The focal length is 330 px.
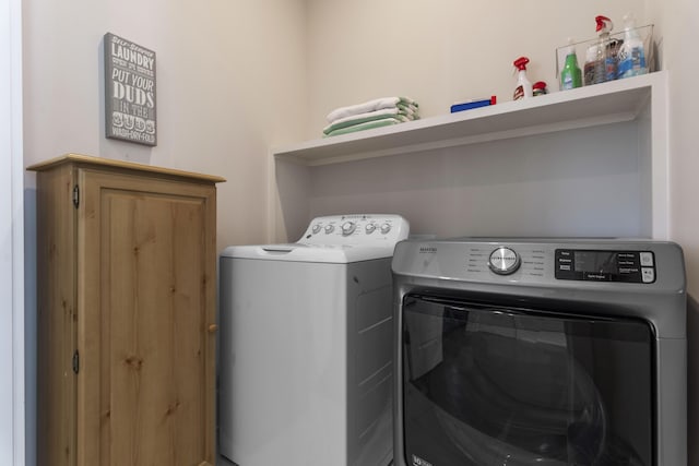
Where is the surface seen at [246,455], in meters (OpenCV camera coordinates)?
(-0.40, 0.87, 1.30)

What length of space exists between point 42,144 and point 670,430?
1715 mm

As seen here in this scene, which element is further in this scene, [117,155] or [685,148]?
[117,155]

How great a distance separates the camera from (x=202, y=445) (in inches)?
45.8

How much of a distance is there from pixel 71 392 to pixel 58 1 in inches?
46.8

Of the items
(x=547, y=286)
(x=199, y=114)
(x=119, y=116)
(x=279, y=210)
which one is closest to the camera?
(x=547, y=286)

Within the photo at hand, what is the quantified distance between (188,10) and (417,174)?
50.1 inches

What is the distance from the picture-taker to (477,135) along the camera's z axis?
1.53 meters

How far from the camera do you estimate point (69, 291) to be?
0.88m

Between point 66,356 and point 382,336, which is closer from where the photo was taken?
point 66,356

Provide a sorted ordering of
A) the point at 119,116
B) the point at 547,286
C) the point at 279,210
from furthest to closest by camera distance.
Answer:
the point at 279,210
the point at 119,116
the point at 547,286

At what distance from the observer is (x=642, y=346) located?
64 centimetres

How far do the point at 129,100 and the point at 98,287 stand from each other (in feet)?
2.32

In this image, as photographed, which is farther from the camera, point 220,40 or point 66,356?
point 220,40

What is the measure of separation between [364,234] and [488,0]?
122 cm

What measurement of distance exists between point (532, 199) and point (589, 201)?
203 mm

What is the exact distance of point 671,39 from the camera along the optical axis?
3.05ft

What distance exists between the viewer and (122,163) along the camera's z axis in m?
0.92

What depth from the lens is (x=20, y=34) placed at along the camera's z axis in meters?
0.96

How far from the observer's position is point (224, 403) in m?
1.38

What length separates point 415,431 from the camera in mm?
926

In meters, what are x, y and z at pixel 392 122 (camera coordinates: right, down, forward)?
(0.20, -0.51, 1.53)

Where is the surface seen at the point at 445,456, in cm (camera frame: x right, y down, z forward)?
(25, 58, 87)
